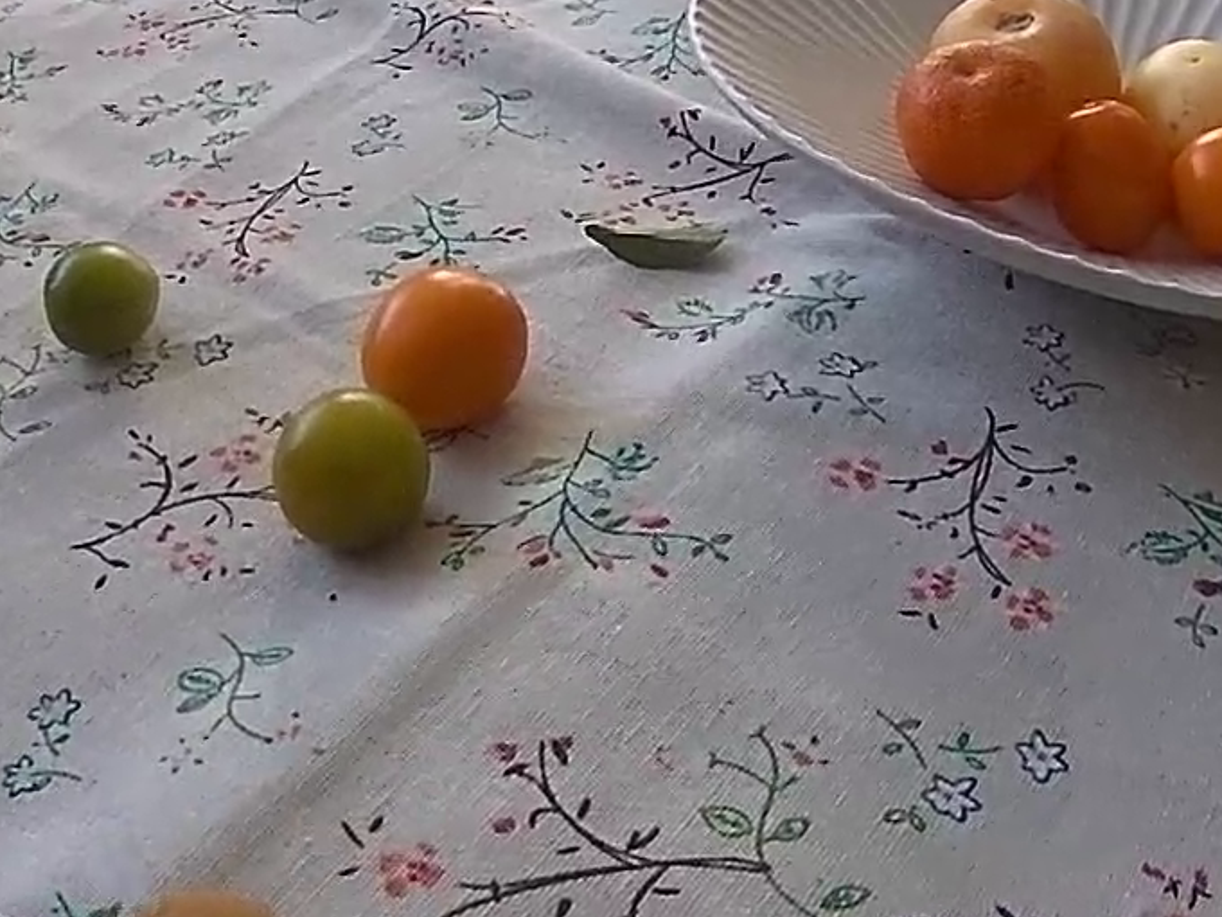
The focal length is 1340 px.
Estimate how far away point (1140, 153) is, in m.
0.264
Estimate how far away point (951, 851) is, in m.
0.193
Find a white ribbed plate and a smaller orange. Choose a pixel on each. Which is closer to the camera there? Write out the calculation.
White ribbed plate: at (805, 26), depth ≈ 31.9 cm
Smaller orange: at (446, 342), depth ≈ 25.8 cm
Comparison: 25.8 < 31.9
Closer to the camera: smaller orange
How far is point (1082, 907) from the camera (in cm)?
18.5
